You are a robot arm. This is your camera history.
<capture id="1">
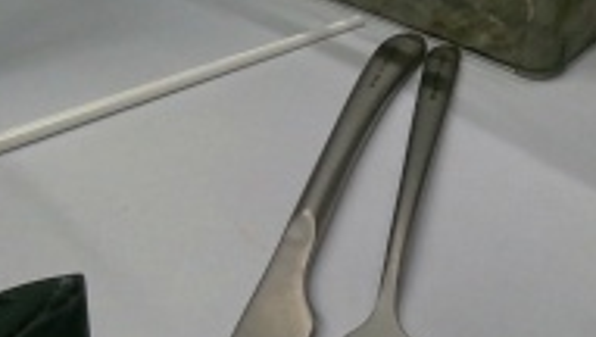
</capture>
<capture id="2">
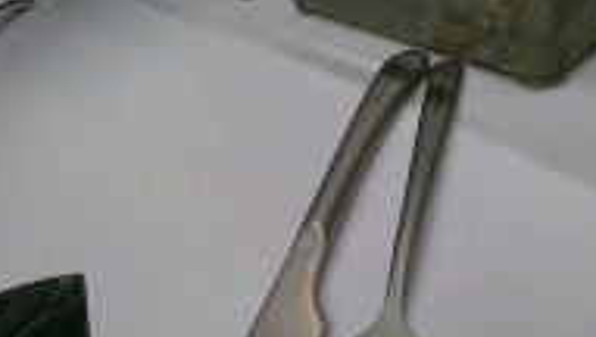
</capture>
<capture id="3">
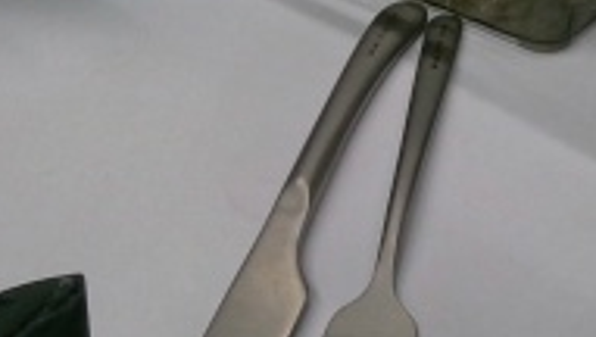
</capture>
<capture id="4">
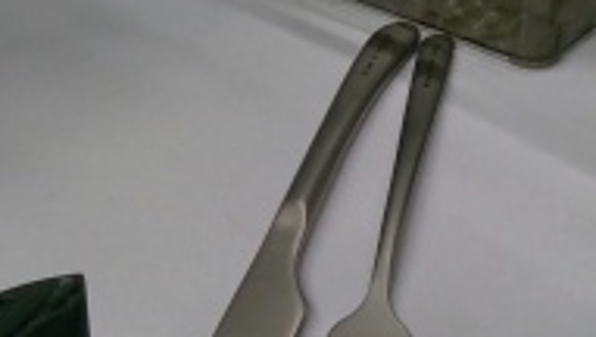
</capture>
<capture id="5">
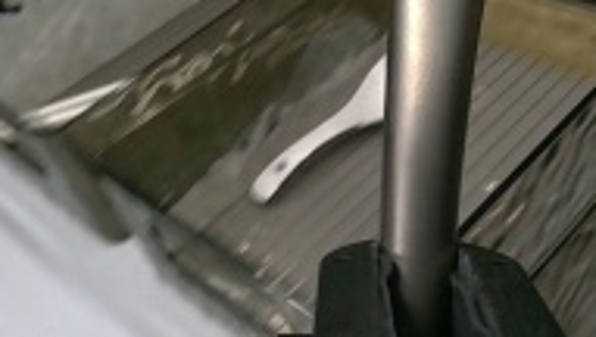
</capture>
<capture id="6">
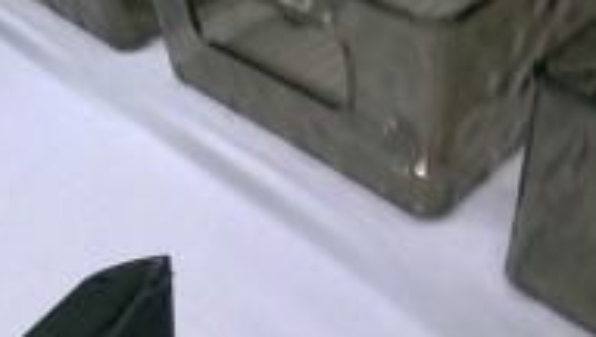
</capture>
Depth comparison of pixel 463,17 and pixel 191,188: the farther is pixel 191,188.
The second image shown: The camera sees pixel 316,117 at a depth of 27.2 centimeters.
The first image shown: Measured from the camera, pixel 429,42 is 27.5 centimeters away.
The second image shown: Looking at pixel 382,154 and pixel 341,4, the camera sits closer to pixel 382,154.
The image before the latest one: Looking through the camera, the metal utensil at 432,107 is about 8.4 centimeters away.
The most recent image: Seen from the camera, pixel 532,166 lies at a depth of 17.5 centimeters.
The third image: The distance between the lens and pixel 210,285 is 18.3 centimeters.
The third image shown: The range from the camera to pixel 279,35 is 27.2 centimeters.
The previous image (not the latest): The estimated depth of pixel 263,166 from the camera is 37.6 centimeters.
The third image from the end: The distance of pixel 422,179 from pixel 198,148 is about 8.1 centimeters.
